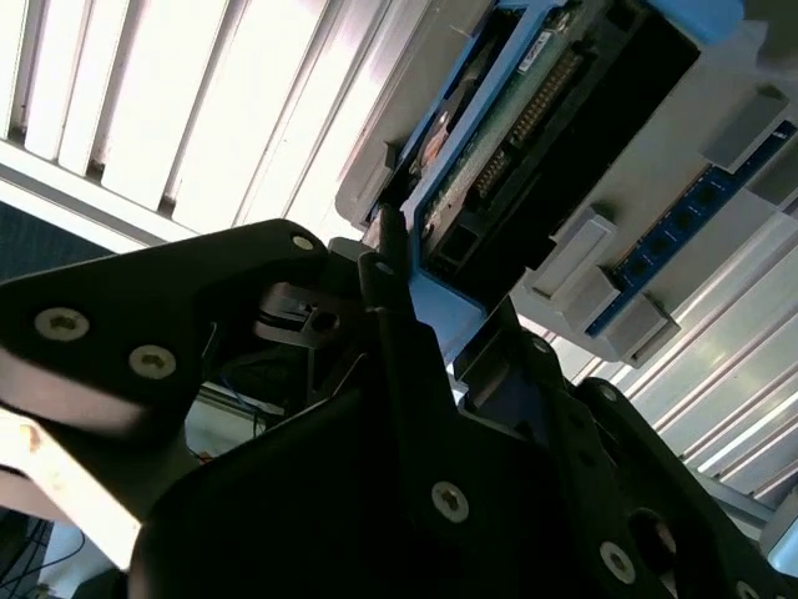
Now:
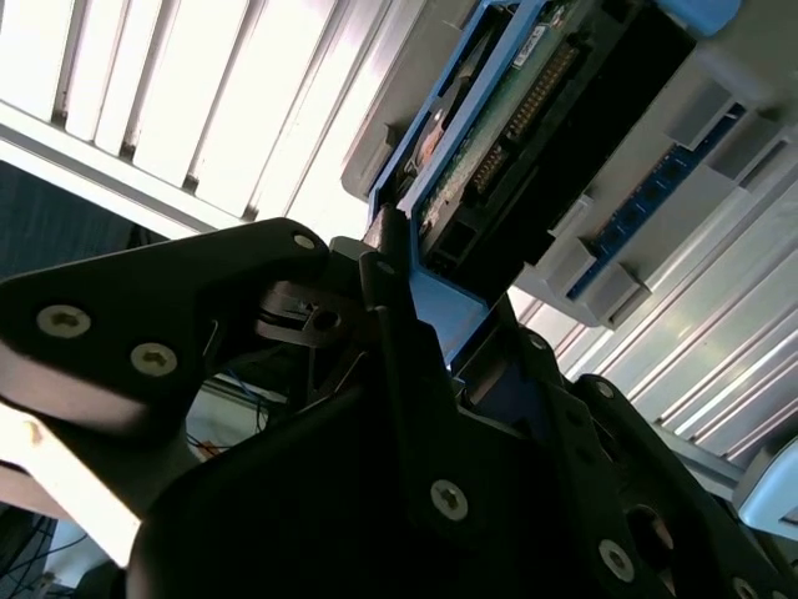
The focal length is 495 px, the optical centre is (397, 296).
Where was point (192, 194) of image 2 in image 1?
[169, 217]
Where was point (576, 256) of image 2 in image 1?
[597, 287]
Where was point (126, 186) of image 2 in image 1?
[95, 209]
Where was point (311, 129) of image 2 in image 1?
[300, 146]
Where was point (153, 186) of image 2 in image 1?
[125, 209]
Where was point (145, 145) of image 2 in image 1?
[114, 164]
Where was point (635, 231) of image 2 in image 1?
[664, 262]
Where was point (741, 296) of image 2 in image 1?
[777, 327]
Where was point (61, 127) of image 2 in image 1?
[20, 145]
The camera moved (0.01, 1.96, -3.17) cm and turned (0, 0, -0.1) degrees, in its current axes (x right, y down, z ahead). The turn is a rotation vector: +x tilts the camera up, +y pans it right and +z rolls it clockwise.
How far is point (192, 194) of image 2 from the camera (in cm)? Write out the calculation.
In image 1: (169, 217)
Lens distortion: small
With the camera's turn undone = (169, 217) rotated by (0, 0, 0.1) degrees = (169, 217)
Parallax in x = 169 - 192 = -23 px
Pixels from centre = 169 - 397 = -228 px
Depth = (focal length · move right - pixels from centre · move ahead) / parallax = (495 · 0.01 - (-228) · (-3.17)) / (-23) = (4.95 - 722.76) / (-23) = -717.81 / (-23) = 31.2 cm
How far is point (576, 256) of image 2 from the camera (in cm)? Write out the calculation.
In image 1: (597, 287)
Lens distortion: small
With the camera's turn undone = (597, 287) rotated by (0, 0, 0.1) degrees = (597, 287)
Parallax in y = 287 - 256 = 31 px
Pixels from centre = 287 - 296 = -9 px
Depth = (focal length · move down - pixels from centre · move ahead) / parallax = (495 · 1.96 - (-9) · (-3.17)) / 31 = (970.2 - 28.53) / 31 = 941.67 / 31 = 30.4 cm
